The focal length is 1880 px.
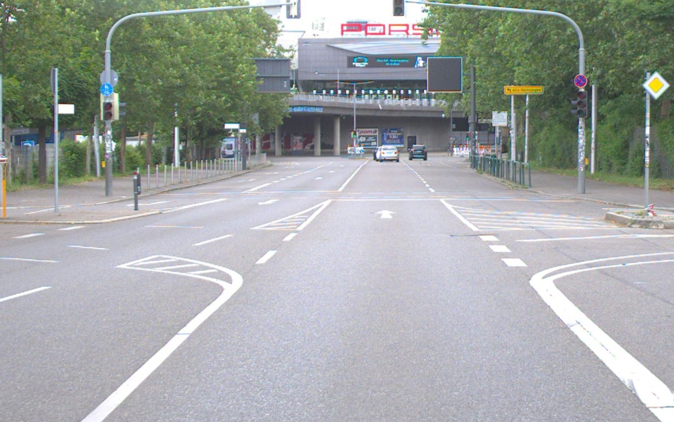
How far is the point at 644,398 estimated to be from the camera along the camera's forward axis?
37.4ft

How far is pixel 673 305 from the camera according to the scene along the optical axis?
18.1m

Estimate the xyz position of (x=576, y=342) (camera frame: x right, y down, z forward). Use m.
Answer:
(1.86, 1.01, 14.56)

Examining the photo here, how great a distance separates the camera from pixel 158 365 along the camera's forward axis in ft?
42.5

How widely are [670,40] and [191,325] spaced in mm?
45852

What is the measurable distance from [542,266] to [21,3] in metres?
43.1

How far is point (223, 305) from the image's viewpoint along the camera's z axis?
1755 cm

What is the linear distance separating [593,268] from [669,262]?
6.59ft

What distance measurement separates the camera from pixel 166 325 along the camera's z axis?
52.2ft

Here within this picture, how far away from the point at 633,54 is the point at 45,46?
19.6 meters

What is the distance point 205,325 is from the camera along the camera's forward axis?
51.7ft

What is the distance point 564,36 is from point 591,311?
58.3 metres

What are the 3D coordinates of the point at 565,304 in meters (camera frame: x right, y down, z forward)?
(2.17, 0.88, 17.86)

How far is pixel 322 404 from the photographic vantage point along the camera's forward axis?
11072 millimetres

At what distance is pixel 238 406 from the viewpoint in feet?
36.7

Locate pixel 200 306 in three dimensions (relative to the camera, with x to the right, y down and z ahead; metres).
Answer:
(-1.26, 0.88, 17.57)

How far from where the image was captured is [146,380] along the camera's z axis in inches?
481
